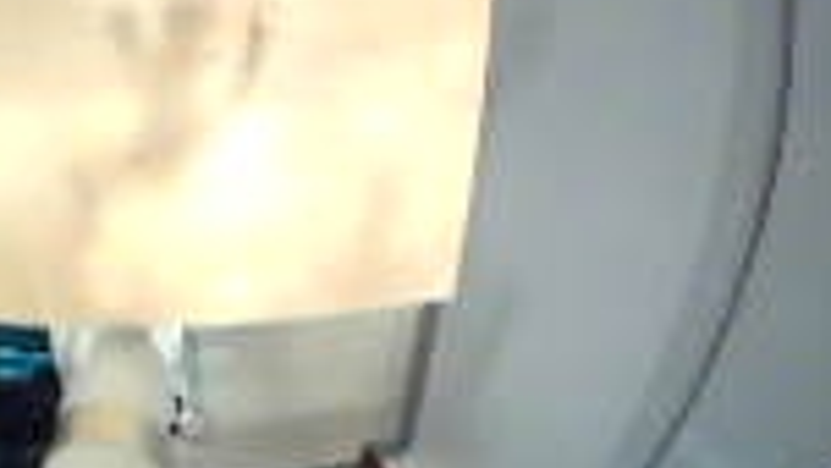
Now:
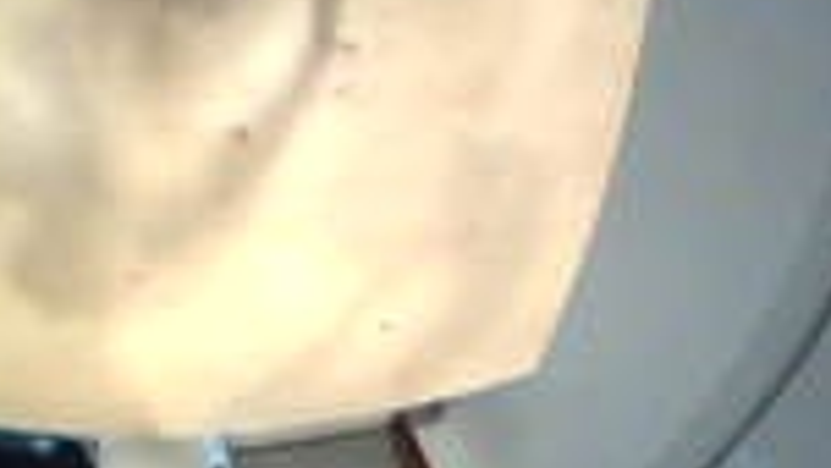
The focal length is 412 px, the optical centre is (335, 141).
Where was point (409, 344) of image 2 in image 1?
[335, 243]
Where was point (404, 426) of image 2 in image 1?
[373, 461]
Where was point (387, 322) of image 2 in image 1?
[315, 218]
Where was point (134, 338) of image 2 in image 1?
[126, 215]
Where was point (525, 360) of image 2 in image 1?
[441, 284]
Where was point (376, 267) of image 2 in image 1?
[304, 166]
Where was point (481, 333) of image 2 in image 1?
[394, 243]
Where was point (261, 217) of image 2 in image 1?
[224, 117]
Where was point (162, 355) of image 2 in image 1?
[145, 232]
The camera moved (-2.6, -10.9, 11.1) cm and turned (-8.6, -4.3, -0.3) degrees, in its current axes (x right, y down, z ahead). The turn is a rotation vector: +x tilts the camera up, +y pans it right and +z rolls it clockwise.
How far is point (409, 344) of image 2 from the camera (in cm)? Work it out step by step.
Match in image 1: (335, 243)
Lens distortion: too large to triangulate
Depth ≈ 28.0 cm
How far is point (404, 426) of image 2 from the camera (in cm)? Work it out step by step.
Match in image 1: (373, 461)
Lens distortion: too large to triangulate
Depth ≈ 162.5 cm
